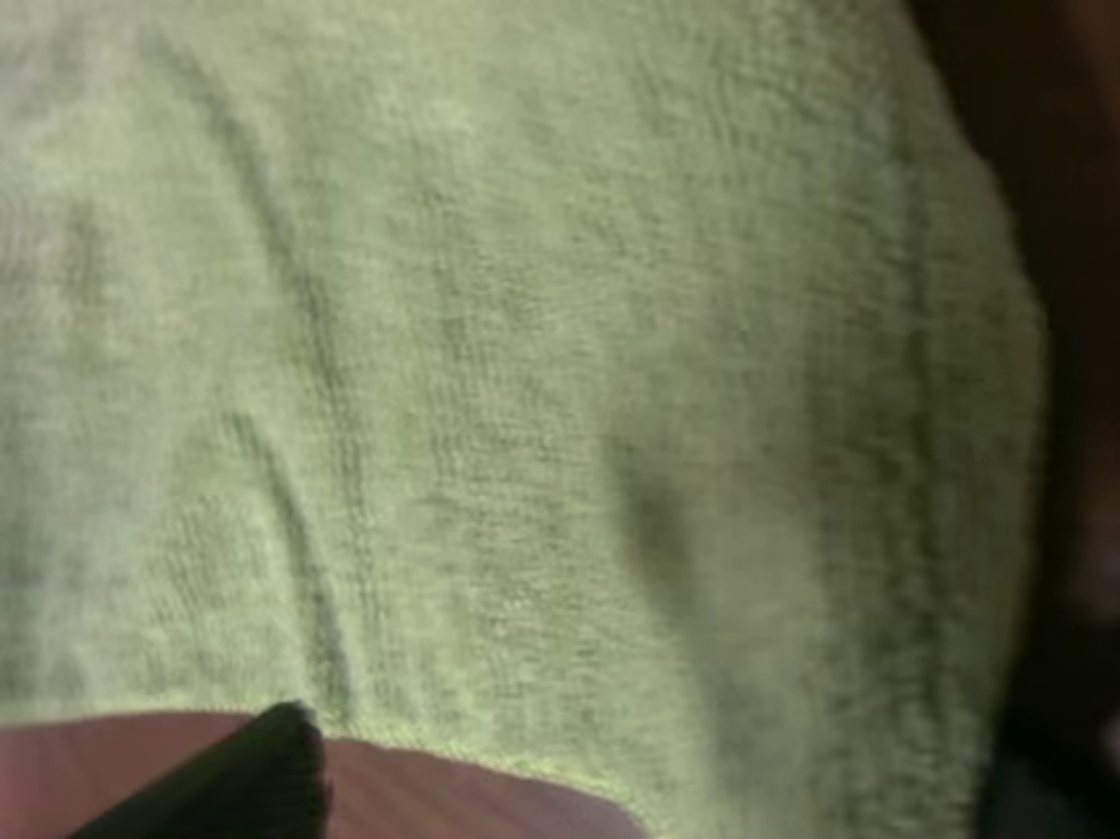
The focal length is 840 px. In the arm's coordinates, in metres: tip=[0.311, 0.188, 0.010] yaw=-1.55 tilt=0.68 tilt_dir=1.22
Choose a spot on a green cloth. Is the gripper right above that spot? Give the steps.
Green cloth: at (470, 398)
Where the gripper would land: (696, 717)
Offset right in the picture ≈ -0.045 m
Offset up in the picture ≈ 0.037 m
Picture right, in the arm's axes = (cos(yaw), sin(yaw)) = (cos(-1.55), sin(-1.55)) = (0.021, -1.000)
Picture up, in the arm's axes = (-sin(yaw), cos(yaw)) = (1.000, 0.021)
Move = offset right × picture right + offset up × picture up = -0.045 × (0.021, -1.000) + 0.037 × (1.000, 0.021) = (0.036, 0.046) m
Goal = tip + move = (0.311, 0.188) + (0.036, 0.046) = (0.347, 0.234) m
Length of the move = √(0.036² + 0.046²) = 0.058 m
Lined up (within 0.02 m)? 0.058 ≥ 0.02, so no
